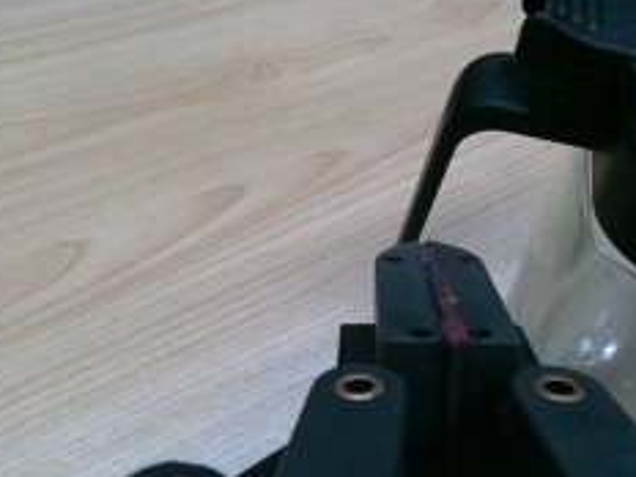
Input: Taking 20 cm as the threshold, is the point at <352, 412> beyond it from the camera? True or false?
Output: false
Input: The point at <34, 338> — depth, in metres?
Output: 0.155 m
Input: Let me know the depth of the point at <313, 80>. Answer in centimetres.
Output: 23.7 cm
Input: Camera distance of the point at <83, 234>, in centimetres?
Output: 17.9 cm
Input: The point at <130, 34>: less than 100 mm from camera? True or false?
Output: false
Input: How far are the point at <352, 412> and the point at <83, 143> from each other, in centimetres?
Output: 17.1 cm
